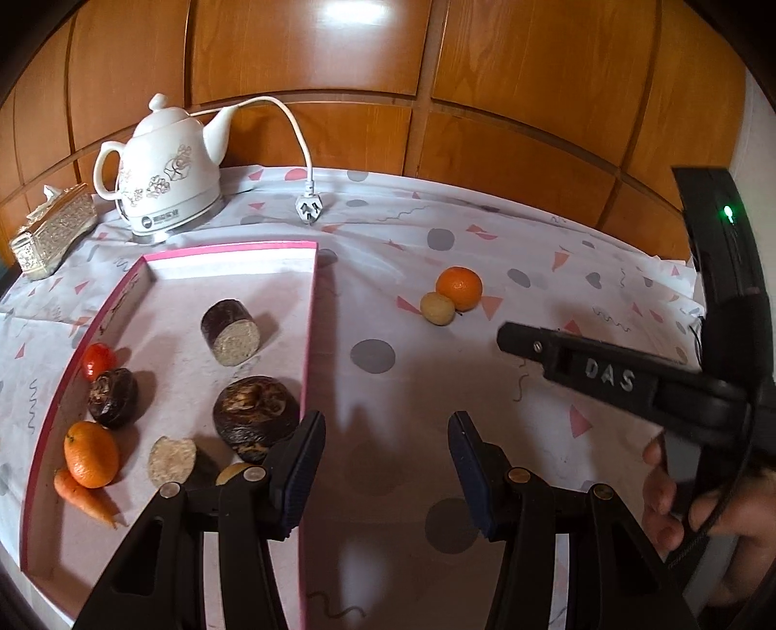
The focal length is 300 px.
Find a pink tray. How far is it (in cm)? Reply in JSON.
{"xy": [149, 318], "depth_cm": 19.6}
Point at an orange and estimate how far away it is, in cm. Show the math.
Position in the image: (459, 283)
Edges: (443, 271), (478, 302)
Size in the image = √((478 - 443)² + (302 - 271)²) = 47 px
Physical size ≈ 3.9 cm
Distance = focal length × physical size / size in the image = 300 × 3.9 / 47 = 24.9 cm
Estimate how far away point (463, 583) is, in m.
0.107
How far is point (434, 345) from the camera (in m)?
0.217
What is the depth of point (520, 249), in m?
0.323
